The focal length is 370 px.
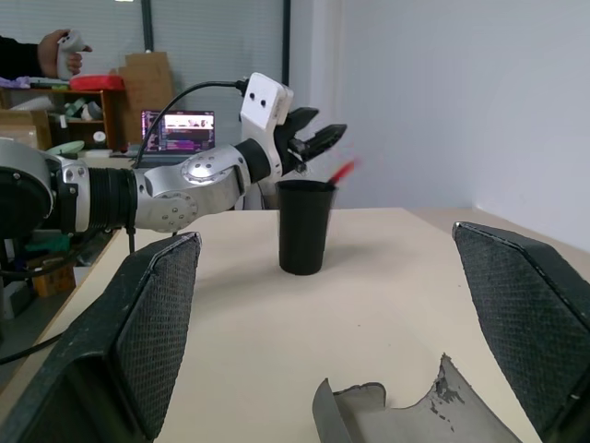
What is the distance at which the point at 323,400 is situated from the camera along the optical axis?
9.67 inches

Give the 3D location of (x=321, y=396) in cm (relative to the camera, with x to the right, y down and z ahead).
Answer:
(2.0, 12.0, 24.8)

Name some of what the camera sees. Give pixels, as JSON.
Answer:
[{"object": "cup", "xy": [304, 226]}, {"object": "red-capped marker", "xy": [342, 171]}]

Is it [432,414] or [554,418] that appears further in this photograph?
[432,414]

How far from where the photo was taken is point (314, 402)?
25.6 centimetres

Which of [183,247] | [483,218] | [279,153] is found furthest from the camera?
[483,218]

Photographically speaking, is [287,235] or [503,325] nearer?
[503,325]

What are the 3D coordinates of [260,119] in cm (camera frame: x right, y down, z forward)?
(-3.2, -10.5, 37.8)

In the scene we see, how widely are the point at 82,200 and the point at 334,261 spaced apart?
1.093 ft

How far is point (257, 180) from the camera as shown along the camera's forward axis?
0.412 metres

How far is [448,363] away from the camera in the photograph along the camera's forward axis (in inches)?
10.67

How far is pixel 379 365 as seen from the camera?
31.6 centimetres

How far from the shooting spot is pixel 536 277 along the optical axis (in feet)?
0.227

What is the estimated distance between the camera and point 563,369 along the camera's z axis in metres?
0.062

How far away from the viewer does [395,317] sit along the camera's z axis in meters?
0.394

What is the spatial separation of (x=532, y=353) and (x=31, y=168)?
326 millimetres

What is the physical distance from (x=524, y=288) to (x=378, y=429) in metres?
0.220

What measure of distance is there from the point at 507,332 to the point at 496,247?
18 millimetres
